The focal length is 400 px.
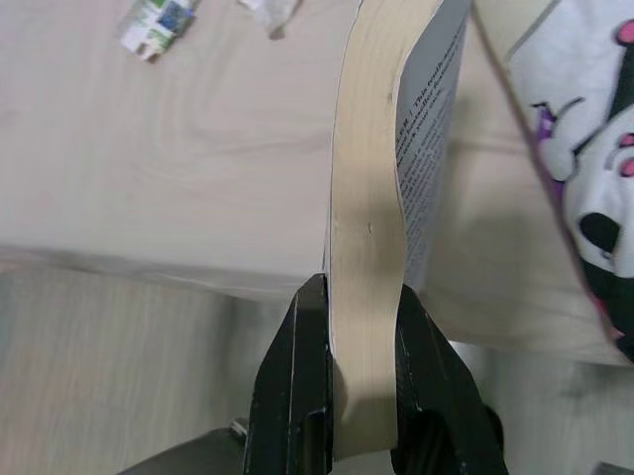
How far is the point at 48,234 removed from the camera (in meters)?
0.37

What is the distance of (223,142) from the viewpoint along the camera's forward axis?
31.6 centimetres

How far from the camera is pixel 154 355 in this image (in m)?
0.82

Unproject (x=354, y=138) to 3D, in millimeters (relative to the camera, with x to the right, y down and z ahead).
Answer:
(7, -18, 78)

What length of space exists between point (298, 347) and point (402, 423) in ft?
0.07

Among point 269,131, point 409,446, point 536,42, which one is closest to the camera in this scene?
point 409,446

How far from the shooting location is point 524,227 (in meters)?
0.22

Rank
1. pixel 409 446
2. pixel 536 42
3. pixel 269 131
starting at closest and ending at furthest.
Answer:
1. pixel 409 446
2. pixel 536 42
3. pixel 269 131

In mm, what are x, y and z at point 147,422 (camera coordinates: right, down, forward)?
(-336, 375, 793)

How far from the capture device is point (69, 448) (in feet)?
2.72

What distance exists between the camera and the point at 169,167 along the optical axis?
0.33 m

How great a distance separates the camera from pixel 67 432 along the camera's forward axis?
0.84 m

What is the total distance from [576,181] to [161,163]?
0.29 metres

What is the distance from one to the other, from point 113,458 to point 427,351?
0.94m

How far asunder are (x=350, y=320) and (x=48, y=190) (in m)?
0.41

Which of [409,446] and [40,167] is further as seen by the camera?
[40,167]

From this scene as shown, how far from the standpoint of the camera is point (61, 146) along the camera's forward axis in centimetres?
38.4

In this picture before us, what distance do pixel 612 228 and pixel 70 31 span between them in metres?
0.49

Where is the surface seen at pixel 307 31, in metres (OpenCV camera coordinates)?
(-0.007, -0.152, 0.301)

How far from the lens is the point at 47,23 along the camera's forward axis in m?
0.42

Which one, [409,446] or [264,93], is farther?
[264,93]

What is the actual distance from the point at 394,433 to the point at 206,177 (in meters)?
0.28

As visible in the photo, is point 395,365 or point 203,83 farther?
point 203,83
